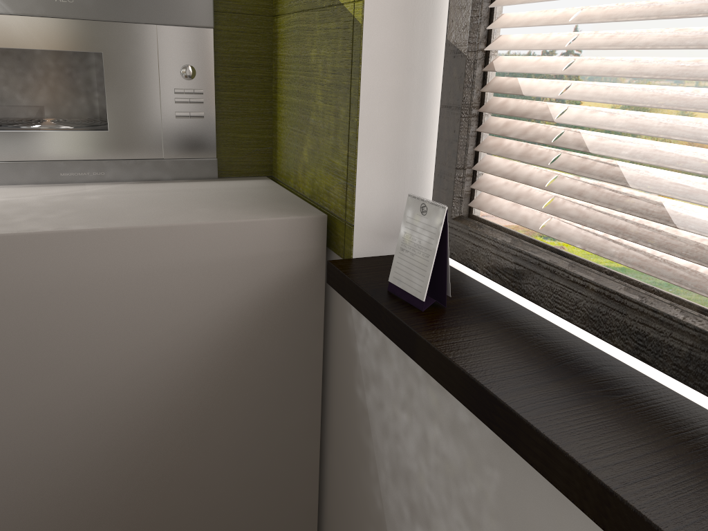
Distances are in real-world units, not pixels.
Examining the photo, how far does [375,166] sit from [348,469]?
0.67 metres

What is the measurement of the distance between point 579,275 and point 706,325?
198mm

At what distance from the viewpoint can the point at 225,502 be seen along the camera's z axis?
1.41 meters

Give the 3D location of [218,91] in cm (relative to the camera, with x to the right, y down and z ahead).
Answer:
(-35, -45, 158)

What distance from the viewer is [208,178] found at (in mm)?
1616

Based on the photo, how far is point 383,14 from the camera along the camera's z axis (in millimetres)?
1114

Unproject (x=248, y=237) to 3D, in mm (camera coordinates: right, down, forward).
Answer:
(-213, -57, 1240)

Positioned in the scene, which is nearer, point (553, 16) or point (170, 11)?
point (553, 16)

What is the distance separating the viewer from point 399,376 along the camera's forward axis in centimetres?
109

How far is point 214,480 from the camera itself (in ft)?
4.53

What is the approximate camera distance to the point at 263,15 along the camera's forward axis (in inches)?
61.7

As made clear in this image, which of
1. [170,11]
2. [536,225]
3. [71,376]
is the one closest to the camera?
[536,225]

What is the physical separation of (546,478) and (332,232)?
0.76m

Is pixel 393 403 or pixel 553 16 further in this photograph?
pixel 393 403

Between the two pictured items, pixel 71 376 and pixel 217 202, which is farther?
pixel 217 202

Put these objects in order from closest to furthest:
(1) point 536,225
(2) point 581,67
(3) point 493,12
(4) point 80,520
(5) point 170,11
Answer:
(2) point 581,67 < (1) point 536,225 < (3) point 493,12 < (4) point 80,520 < (5) point 170,11

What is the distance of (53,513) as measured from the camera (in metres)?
1.25

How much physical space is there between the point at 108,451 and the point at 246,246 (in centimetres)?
51

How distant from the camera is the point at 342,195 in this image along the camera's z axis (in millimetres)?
1253

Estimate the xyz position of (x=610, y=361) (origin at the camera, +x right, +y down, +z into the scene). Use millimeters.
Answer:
(351, 132, 841)

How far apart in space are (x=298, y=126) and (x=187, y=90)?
31 cm

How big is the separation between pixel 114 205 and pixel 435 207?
71 cm

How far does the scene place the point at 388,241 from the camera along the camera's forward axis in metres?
1.26
